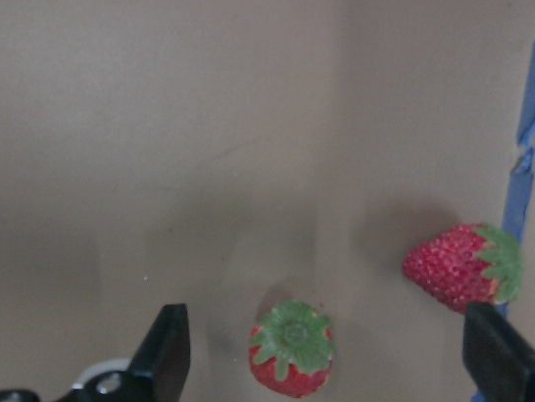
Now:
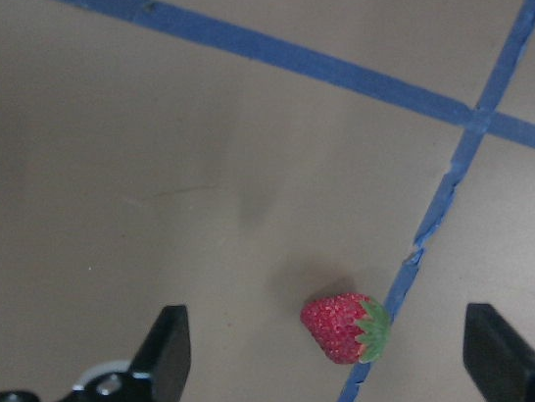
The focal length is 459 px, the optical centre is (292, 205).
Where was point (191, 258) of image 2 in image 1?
[254, 234]
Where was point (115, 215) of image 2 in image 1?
[153, 206]
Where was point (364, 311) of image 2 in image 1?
[483, 239]
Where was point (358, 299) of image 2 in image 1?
[469, 229]
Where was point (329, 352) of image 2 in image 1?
[453, 302]
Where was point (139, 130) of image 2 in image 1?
[149, 96]
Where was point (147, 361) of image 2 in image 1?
on the gripper
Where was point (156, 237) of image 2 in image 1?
[207, 220]
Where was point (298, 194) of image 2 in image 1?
[357, 121]
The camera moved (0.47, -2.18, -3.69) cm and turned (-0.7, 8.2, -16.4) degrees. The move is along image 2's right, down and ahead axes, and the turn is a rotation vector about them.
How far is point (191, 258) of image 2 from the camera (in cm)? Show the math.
Match in image 1: (254, 234)
Lens distortion: small
Corrected for the turn = (254, 234) rotated by (0.7, -8.2, 16.4) degrees = (181, 207)
Shift in y = 207 - 258 = -51 px
Pixels from centre = 207 - 205 = 2 px
Depth = (focal length * move down - pixels from centre * move ahead) / shift = (459 * (-2.18) - 2 * (-3.69)) / (-51) = (-1000.62 - (-7.38)) / (-51) = -993.24 / (-51) = 19.5 cm
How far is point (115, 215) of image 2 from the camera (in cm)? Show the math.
Match in image 1: (153, 206)
Lens distortion: small
Corrected for the turn = (153, 206) rotated by (0.7, -8.2, 16.4) degrees = (85, 149)
Shift in y = 149 - 215 = -66 px
Pixels from centre = 149 - 205 = -56 px
Depth = (focal length * move down - pixels from centre * move ahead) / shift = (459 * (-2.18) - (-56) * (-3.69)) / (-66) = (-1000.62 - 206.64) / (-66) = -1207.26 / (-66) = 18.3 cm
